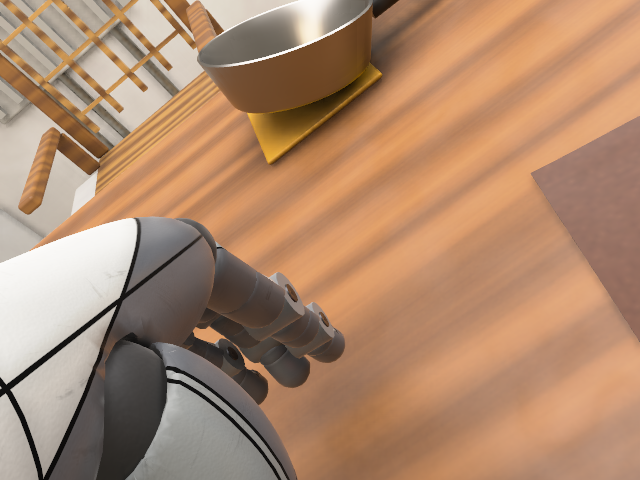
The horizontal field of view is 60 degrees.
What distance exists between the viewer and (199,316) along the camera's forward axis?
0.120m

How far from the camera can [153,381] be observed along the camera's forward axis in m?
0.085

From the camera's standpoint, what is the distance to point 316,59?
364 millimetres

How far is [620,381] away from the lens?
7.22 inches

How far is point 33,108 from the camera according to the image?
2.380 meters

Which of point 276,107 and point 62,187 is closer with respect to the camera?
point 276,107

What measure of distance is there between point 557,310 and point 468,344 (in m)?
0.036

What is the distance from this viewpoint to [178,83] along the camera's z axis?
2.481 metres

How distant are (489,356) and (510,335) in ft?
0.038

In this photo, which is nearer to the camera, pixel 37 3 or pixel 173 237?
pixel 173 237

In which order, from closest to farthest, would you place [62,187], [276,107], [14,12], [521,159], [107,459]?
[107,459] < [521,159] < [276,107] < [14,12] < [62,187]

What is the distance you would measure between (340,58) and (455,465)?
270 millimetres

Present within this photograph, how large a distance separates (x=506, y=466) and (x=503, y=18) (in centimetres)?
27.8

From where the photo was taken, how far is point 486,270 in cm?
24.2

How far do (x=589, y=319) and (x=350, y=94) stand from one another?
24.9cm

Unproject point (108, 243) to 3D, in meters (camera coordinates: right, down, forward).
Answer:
(-0.039, 0.001, 0.102)

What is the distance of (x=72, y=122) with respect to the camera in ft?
4.949

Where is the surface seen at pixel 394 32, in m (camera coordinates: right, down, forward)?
(0.057, -0.160, 0.428)

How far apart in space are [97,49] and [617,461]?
8.295 ft

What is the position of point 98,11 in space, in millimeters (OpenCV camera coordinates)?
(-872, -899, 2187)

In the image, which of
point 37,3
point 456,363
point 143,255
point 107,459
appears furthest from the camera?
point 37,3

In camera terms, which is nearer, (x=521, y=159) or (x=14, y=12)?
(x=521, y=159)

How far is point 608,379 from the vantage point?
18.6 cm
